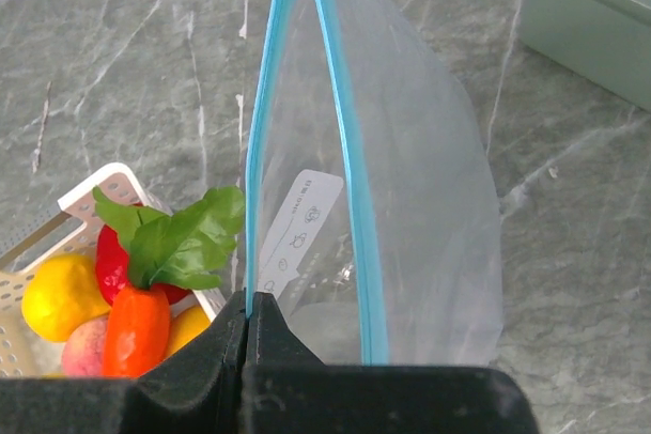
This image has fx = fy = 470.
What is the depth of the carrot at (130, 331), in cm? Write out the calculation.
True size ≈ 4.2 cm
Edge pixels: (106, 329), (168, 336)
Apparent size = sqrt((168 - 106)^2 + (336 - 329)^2) = 62 px
Depth = focal length * true size / apparent size = 470 * 4.2 / 62 = 31.8 cm
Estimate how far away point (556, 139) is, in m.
0.365
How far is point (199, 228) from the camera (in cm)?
31.3
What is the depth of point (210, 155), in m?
0.437
